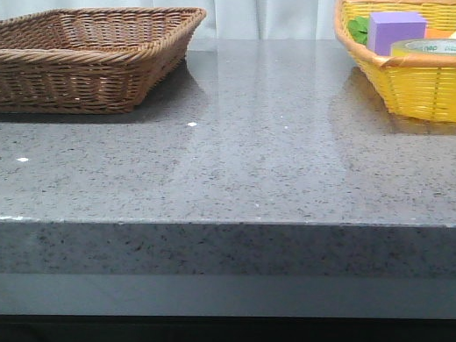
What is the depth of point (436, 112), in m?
0.373
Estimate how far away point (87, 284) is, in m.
0.293
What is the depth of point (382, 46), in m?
0.539
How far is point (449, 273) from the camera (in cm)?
26.0
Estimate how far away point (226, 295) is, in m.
0.295
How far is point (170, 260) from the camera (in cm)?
26.1
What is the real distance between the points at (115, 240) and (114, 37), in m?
0.505
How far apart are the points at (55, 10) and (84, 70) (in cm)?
55.8
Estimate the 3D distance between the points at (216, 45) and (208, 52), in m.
0.021
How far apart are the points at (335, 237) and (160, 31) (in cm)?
52.9
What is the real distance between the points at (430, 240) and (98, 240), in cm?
19.6
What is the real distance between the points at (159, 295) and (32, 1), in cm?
75.3
